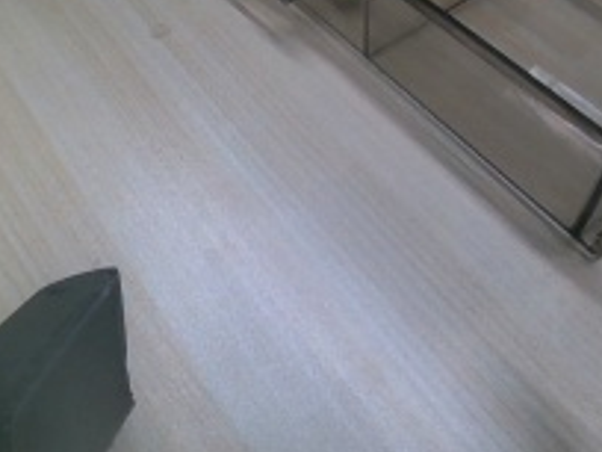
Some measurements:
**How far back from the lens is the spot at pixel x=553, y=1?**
~17.9 cm

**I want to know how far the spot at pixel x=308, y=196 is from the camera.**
~14.6 cm

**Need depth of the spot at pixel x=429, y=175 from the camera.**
~14.7 cm

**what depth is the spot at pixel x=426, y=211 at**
~14.1 cm

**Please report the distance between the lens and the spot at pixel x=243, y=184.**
~14.9 cm

